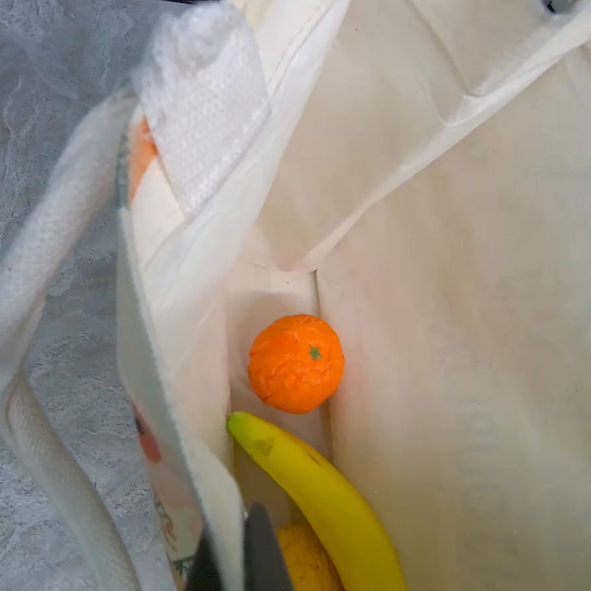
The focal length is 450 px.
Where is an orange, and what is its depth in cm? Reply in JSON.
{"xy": [297, 353], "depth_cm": 31.8}
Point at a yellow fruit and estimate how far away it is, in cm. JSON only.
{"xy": [319, 589], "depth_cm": 26.2}
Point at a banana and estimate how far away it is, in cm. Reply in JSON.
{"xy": [341, 516], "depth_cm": 27.3}
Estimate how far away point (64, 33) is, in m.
0.48
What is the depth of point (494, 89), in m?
0.14
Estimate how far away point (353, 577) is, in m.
0.26
